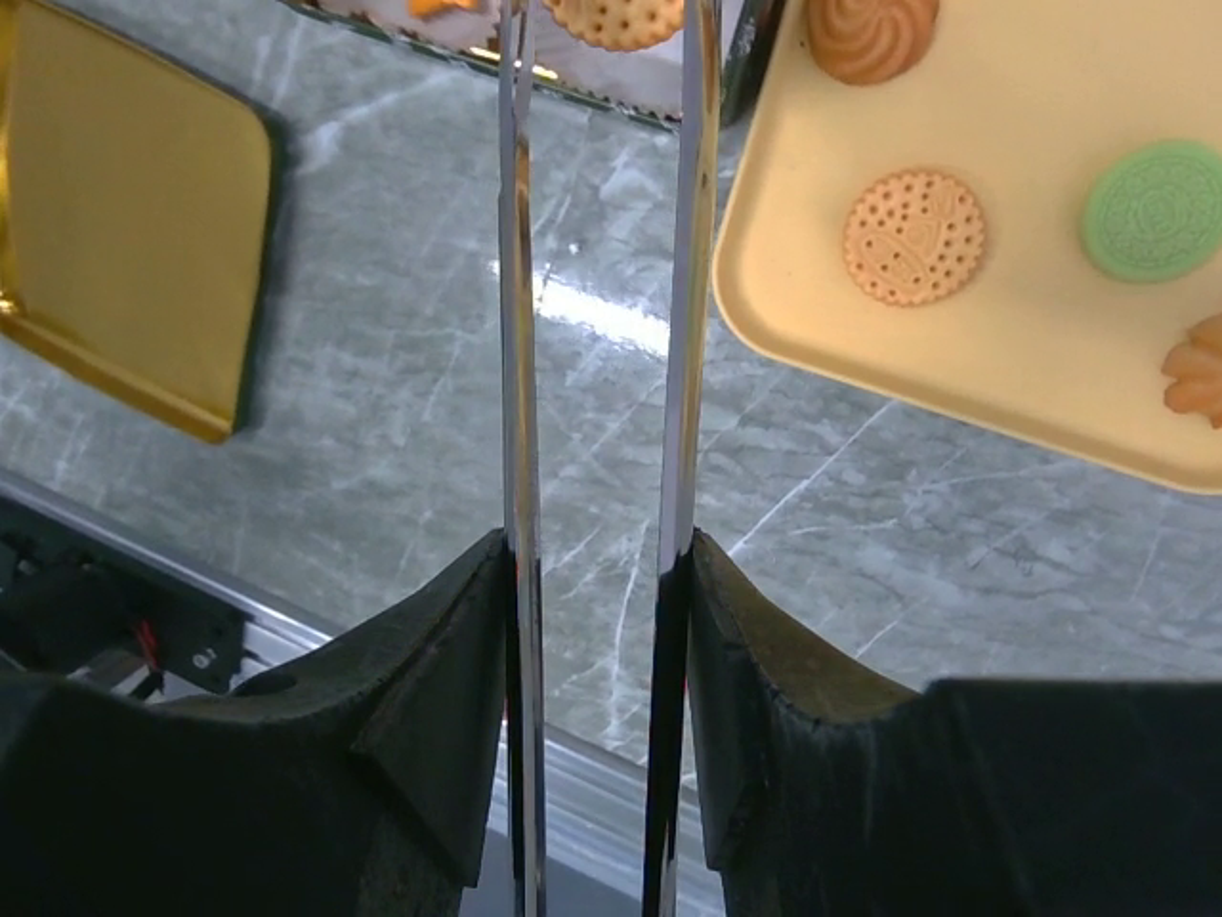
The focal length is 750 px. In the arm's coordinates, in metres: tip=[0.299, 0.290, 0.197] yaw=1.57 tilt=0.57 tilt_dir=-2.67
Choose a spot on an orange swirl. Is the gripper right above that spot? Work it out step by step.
Orange swirl: pixel (863, 39)
Going straight down, the gripper lands at: (742, 347)
Error right in the image ≈ 0.038 m
Error up in the image ≈ 0.109 m
Image right, in the arm's axes = (cos(yaw), sin(yaw)) = (cos(1.57), sin(1.57)) = (0.001, 1.000)
Image up, in the arm's axes = (-sin(yaw), cos(yaw)) = (-1.000, 0.001)
Move = error right × image right + error up × image up = 0.038 × (0.001, 1.000) + 0.109 × (-1.000, 0.001) = (-0.109, 0.038) m
Goal = tip + move = (0.299, 0.290) + (-0.109, 0.038) = (0.190, 0.328) m
Length of the move = √((-0.109)² + 0.038²) = 0.115 m
Lined up (within 0.02 m)? 0.115 ≥ 0.02, so no
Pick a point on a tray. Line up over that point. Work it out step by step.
Tray: pixel (138, 170)
Going straight down, the gripper lands at: (742, 347)
Error right in the image ≈ -0.292 m
Error up in the image ≈ 0.071 m
Image right, in the arm's axes = (cos(yaw), sin(yaw)) = (cos(1.57), sin(1.57)) = (0.001, 1.000)
Image up, in the arm's axes = (-sin(yaw), cos(yaw)) = (-1.000, 0.001)
Move = error right × image right + error up × image up = -0.292 × (0.001, 1.000) + 0.071 × (-1.000, 0.001) = (-0.071, -0.292) m
Goal = tip + move = (0.299, 0.290) + (-0.071, -0.292) = (0.228, -0.002) m
Length of the move = √((-0.071)² + (-0.292)²) = 0.301 m
Already lined up (within 0.02 m)? 0.301 ≥ 0.02, so no
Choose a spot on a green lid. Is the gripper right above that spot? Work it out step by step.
Green lid: pixel (1152, 220)
Going straight down, the gripper lands at: (742, 347)
Error right in the image ≈ 0.134 m
Error up in the image ≈ 0.052 m
Image right, in the arm's axes = (cos(yaw), sin(yaw)) = (cos(1.57), sin(1.57)) = (0.001, 1.000)
Image up, in the arm's axes = (-sin(yaw), cos(yaw)) = (-1.000, 0.001)
Move = error right × image right + error up × image up = 0.134 × (0.001, 1.000) + 0.052 × (-1.000, 0.001) = (-0.052, 0.134) m
Goal = tip + move = (0.299, 0.290) + (-0.052, 0.134) = (0.247, 0.424) m
Length of the move = √((-0.052)² + 0.134²) = 0.144 m
Lined up (within 0.02 m)? 0.144 ≥ 0.02, so no
